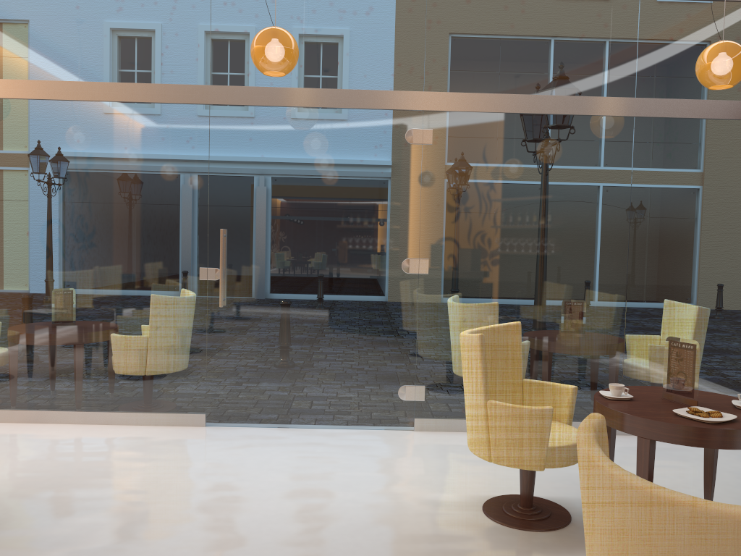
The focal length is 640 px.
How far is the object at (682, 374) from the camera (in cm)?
333.0
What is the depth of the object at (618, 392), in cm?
341.5
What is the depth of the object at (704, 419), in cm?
305.1
